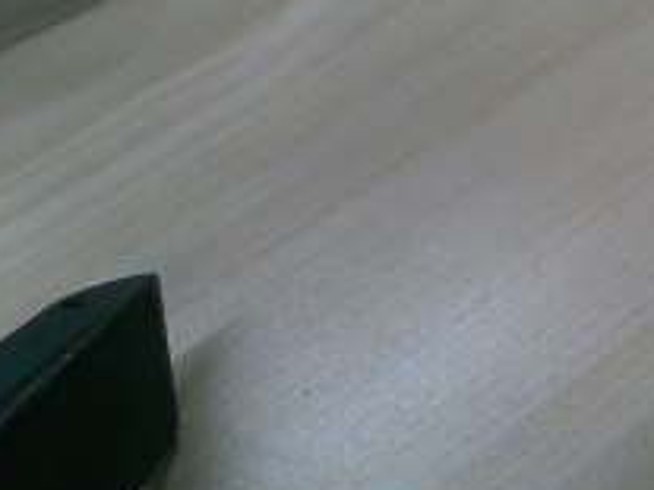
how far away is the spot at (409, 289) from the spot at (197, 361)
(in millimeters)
approximately 41 millimetres
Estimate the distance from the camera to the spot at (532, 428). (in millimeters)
approximately 116 millimetres
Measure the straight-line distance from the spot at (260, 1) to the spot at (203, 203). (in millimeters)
approximately 55 millimetres
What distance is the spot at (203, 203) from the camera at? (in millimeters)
approximately 144 millimetres
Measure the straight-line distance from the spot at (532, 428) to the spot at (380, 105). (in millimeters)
approximately 74 millimetres
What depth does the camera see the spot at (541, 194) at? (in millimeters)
approximately 135 millimetres
